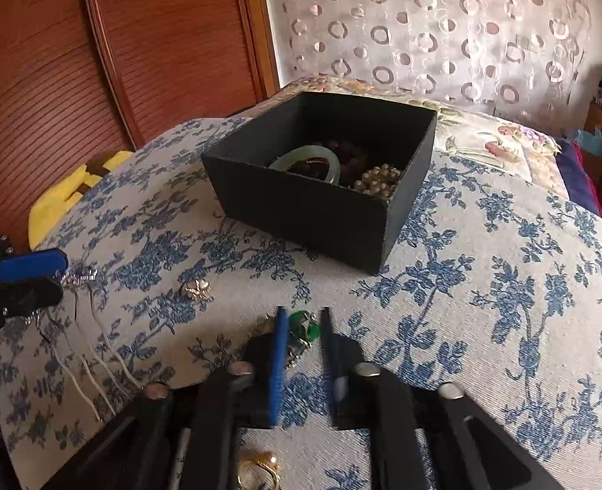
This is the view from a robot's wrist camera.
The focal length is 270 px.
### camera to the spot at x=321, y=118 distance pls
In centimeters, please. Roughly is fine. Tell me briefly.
The camera sees the spot at x=321, y=118 at a depth of 23 centimeters.

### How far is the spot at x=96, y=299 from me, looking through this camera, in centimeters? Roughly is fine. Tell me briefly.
In camera coordinates, the spot at x=96, y=299 has a depth of 17 centimeters.

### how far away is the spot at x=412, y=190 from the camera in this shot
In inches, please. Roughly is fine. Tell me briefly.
Measured from the camera, the spot at x=412, y=190 is 6 inches away.

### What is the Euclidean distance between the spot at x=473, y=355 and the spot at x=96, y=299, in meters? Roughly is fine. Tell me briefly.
The straight-line distance between the spot at x=473, y=355 and the spot at x=96, y=299 is 0.26 meters.

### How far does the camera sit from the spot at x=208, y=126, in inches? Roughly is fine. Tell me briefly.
From the viewpoint of this photo, the spot at x=208, y=126 is 14 inches away.

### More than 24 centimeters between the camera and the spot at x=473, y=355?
No.

